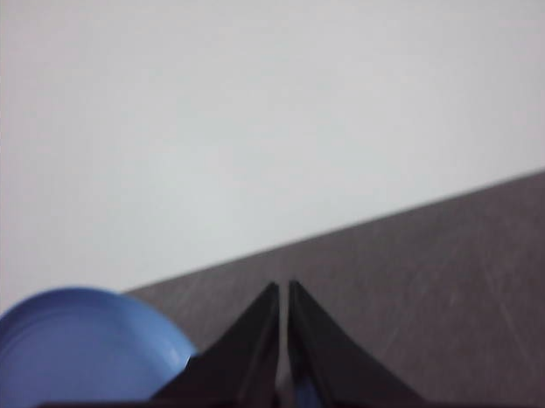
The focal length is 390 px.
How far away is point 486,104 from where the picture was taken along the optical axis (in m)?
0.642

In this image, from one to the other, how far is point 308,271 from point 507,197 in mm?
342

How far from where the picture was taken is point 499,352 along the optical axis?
338 millimetres

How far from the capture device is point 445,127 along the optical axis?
2.162ft

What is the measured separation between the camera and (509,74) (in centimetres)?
62.4

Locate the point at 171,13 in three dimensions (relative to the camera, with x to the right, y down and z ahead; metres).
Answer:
(-0.155, -0.295, 0.613)

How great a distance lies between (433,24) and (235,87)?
0.323 m

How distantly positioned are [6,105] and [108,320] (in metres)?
0.526

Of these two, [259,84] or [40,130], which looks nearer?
[259,84]

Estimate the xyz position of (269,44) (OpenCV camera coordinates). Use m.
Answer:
(-0.004, -0.251, 0.621)

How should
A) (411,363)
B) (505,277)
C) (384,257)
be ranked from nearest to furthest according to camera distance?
1. (411,363)
2. (505,277)
3. (384,257)

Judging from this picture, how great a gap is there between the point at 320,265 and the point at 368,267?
0.291 feet

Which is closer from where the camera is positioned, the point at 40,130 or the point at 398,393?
the point at 398,393

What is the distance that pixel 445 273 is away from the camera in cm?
48.0

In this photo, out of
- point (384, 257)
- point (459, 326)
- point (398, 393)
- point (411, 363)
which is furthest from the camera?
point (384, 257)

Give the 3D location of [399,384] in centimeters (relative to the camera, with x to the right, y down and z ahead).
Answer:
(2.3, 3.2, 7.0)

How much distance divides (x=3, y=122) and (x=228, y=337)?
0.771 metres

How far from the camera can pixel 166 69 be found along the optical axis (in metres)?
0.643

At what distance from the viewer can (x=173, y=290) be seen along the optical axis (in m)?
0.742

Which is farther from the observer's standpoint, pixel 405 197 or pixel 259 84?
pixel 405 197

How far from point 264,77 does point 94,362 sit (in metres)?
0.477

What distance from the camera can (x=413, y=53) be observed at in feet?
2.031

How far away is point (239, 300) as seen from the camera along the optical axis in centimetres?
60.4
